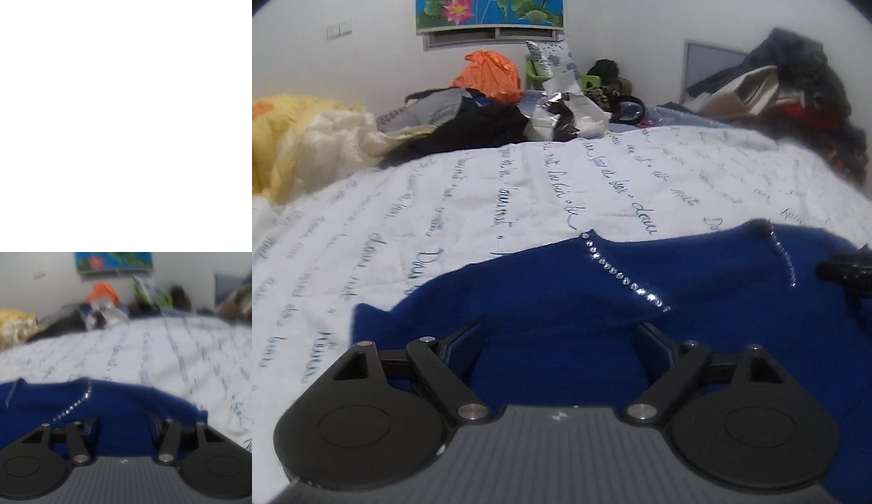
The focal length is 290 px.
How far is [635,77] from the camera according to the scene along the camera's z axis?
2.19 metres

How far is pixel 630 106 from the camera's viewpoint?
0.77 meters

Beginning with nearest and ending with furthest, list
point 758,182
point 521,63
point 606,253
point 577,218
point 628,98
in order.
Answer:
point 606,253
point 577,218
point 758,182
point 628,98
point 521,63

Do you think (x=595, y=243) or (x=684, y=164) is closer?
(x=595, y=243)

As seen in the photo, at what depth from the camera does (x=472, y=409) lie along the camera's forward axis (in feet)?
0.20

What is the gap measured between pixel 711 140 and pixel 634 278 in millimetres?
479

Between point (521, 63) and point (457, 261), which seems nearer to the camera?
point (457, 261)

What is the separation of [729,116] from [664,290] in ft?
5.12

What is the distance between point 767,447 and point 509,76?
1.40m

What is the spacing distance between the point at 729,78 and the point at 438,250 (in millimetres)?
1910

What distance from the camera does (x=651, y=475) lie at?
0.04 m

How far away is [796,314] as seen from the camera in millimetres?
148

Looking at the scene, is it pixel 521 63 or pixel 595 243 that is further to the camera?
pixel 521 63

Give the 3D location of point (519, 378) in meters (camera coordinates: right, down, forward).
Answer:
(-0.019, 0.058, 0.133)

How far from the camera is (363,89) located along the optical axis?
1299mm

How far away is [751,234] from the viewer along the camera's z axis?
22.5cm

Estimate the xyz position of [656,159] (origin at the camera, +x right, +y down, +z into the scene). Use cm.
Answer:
(14.6, -14.9, 38.8)

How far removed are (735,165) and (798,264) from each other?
0.26 m

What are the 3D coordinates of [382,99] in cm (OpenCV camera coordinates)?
(-114.9, -106.4, 142.2)

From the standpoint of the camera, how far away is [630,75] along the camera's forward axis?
7.259 ft

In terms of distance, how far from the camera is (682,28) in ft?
5.13

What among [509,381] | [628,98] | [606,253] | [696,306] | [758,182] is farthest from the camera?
[628,98]

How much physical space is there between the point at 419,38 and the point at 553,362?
7.064 ft
